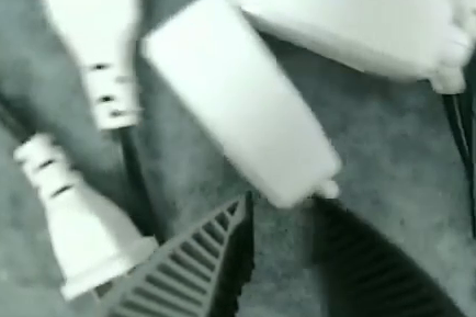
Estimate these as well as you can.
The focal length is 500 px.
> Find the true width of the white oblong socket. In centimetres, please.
The physical width of the white oblong socket comes out to 2.0 centimetres.
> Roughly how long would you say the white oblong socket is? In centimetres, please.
Based on the photo, the length of the white oblong socket is estimated at 4.7 centimetres.
